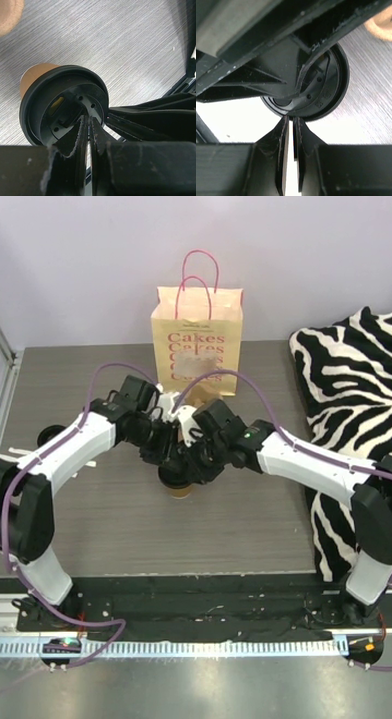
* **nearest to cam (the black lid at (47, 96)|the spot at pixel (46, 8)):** The black lid at (47, 96).
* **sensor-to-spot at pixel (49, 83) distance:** 13.1 centimeters.
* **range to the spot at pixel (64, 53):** 22.1 centimeters.
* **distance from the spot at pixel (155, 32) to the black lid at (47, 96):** 26.5 centimeters.
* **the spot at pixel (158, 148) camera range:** 3.4 centimeters.
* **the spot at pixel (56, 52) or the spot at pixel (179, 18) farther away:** The spot at pixel (179, 18).
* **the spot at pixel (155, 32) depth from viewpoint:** 30.7 centimeters.
